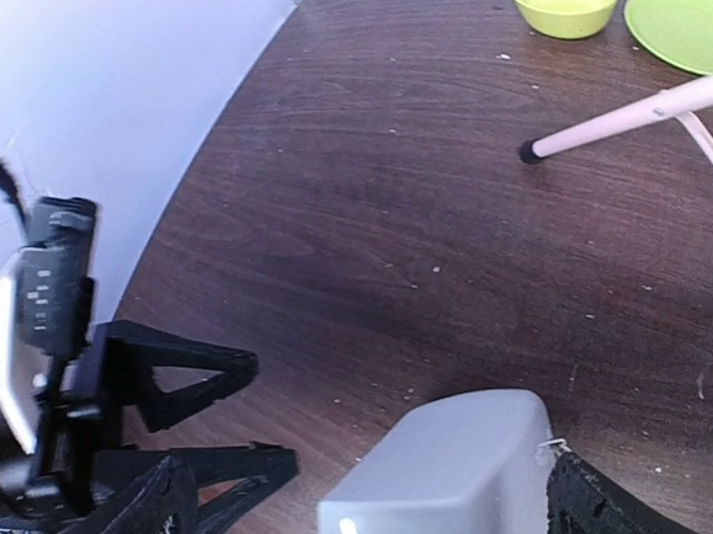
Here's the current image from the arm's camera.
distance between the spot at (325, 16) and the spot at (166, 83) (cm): 24.3
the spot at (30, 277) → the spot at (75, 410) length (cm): 6.2
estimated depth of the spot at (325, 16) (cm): 52.9
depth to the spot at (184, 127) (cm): 52.3
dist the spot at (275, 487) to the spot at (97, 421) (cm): 7.7
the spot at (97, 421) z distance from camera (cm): 13.9
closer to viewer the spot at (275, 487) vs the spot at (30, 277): spot at (30, 277)
